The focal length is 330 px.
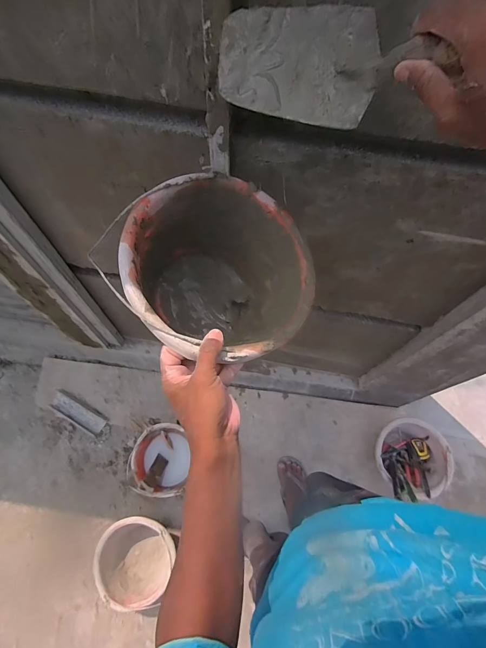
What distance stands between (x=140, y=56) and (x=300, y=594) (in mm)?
619

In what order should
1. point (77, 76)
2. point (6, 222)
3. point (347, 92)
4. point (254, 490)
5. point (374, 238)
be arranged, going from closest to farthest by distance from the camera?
point (347, 92) < point (77, 76) < point (374, 238) < point (6, 222) < point (254, 490)

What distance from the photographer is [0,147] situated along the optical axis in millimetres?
522

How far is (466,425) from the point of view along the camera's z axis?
1301 millimetres

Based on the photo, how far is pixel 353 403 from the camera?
127.7cm

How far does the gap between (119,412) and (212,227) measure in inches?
42.50

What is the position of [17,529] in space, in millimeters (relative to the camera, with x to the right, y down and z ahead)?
(-813, 743, 1177)

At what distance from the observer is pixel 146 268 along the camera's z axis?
0.53 meters

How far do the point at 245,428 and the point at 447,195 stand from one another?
1.08 meters

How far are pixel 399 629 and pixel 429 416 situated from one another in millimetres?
1292

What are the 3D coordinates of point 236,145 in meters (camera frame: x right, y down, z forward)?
(-0.009, -0.250, 0.456)

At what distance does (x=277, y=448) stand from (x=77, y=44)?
1278 mm

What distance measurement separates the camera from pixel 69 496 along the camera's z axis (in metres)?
1.23

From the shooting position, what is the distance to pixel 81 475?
1.27 metres

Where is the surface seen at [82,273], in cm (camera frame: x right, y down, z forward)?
(-41.9, -13.1, 85.2)

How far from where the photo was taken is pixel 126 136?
0.47m

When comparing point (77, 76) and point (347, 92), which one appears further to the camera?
point (77, 76)

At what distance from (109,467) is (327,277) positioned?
3.727 ft

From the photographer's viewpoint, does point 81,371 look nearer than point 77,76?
No

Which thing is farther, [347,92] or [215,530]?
[215,530]

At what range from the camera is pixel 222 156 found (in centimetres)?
45.4

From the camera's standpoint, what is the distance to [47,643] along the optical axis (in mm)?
1072

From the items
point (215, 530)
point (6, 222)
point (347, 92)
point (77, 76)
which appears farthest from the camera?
point (6, 222)
